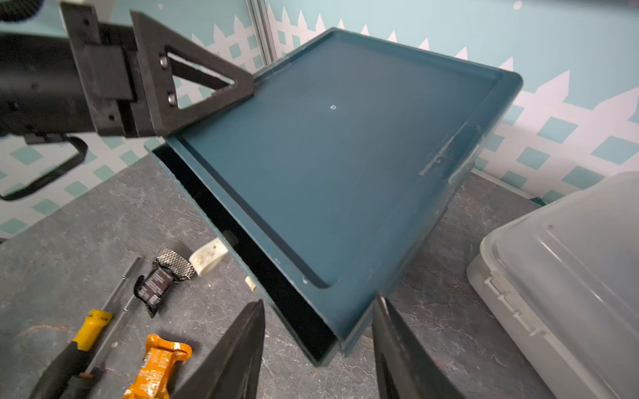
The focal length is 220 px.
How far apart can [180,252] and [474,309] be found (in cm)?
43.4

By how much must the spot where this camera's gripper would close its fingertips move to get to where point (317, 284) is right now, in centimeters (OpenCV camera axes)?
(0.1, -1.3, 0.3)

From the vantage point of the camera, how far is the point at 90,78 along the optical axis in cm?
12.3

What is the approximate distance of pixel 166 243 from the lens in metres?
0.386

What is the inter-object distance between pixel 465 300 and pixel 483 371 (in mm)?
67

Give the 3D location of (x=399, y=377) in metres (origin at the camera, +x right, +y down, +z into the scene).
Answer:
(0.027, 0.053, 0.069)

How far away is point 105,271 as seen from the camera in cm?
36.6

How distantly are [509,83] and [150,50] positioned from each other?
238mm

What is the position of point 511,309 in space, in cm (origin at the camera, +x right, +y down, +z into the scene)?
(19.2, 10.6, 21.8)

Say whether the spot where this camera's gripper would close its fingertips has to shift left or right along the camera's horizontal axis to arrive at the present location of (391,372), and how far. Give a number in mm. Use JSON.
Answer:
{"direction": "right", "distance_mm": 26}

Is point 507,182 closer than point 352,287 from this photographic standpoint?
No

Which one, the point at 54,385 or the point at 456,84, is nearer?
the point at 456,84

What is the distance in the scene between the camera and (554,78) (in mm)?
287

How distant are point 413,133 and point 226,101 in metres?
0.142

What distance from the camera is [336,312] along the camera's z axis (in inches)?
3.50

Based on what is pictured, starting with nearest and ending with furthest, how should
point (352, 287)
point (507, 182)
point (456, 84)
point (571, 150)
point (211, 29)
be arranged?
point (352, 287), point (456, 84), point (571, 150), point (507, 182), point (211, 29)

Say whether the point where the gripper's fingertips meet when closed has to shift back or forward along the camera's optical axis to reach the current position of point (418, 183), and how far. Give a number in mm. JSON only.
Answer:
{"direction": "forward", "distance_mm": 27}

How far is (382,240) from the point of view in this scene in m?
0.104

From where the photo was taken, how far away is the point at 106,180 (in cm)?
49.2

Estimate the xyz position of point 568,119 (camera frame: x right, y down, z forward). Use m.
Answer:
(0.338, -0.091, 0.296)

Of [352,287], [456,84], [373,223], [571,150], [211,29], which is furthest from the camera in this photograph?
[211,29]

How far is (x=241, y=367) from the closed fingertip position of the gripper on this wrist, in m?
0.038

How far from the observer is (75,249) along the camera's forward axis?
1.301 feet

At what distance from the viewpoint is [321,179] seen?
0.440 ft

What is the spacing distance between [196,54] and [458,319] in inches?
14.52

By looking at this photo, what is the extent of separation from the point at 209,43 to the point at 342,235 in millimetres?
636

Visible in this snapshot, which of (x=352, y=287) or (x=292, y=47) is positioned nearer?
(x=352, y=287)
